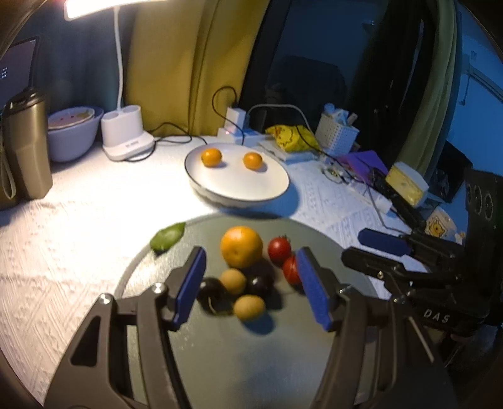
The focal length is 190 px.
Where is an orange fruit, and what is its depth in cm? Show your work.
Location: (241, 244)
Opposite edges: (229, 229), (253, 263)
Apparent size = √((253 - 229)² + (263 - 229)²) = 42 px
Real size ≈ 4.2 cm
Depth = focal length · real size / apparent size = 190 · 4.2 / 42 = 19.0 cm
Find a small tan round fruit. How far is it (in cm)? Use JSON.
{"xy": [248, 307], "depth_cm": 14.7}
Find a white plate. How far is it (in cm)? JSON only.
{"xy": [231, 185], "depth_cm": 31.0}
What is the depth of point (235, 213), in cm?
26.7
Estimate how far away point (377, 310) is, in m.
0.06
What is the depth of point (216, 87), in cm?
37.3
